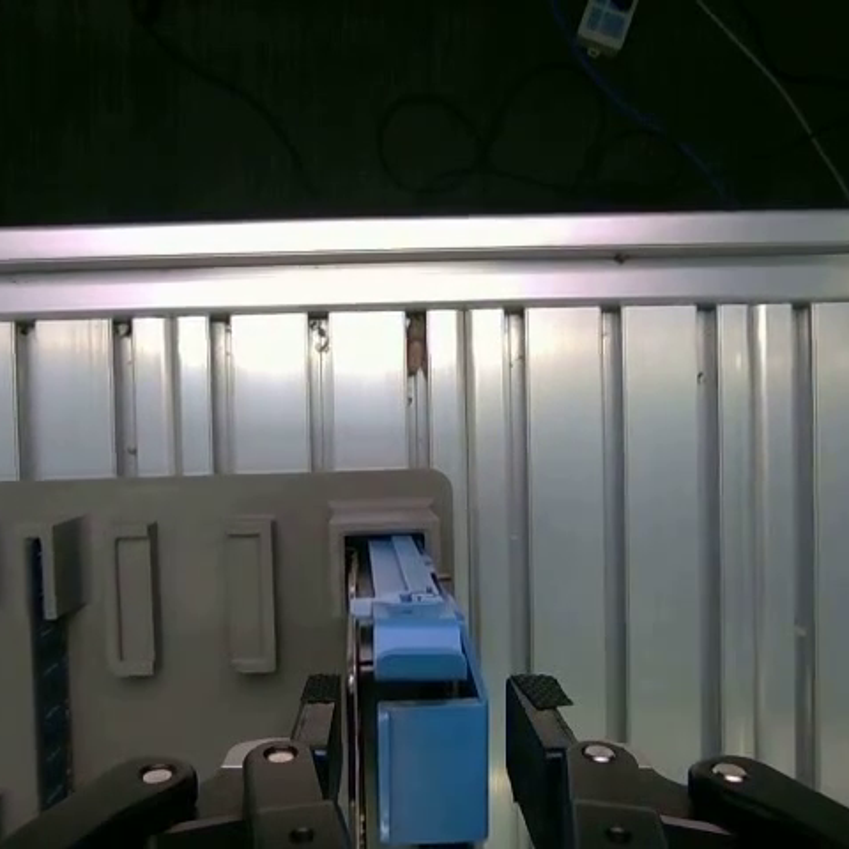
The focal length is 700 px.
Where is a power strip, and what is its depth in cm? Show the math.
Position in the image: (605, 30)
Opposite edges: (579, 27), (628, 27)
Apparent size = 628 - 579 = 49 px
Real size ≈ 7.8 cm
Depth = focal length × real size / apparent size = 700 × 7.8 / 49 = 111.4 cm
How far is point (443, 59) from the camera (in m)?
1.106
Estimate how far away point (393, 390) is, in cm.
28.7
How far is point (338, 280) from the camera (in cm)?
28.6
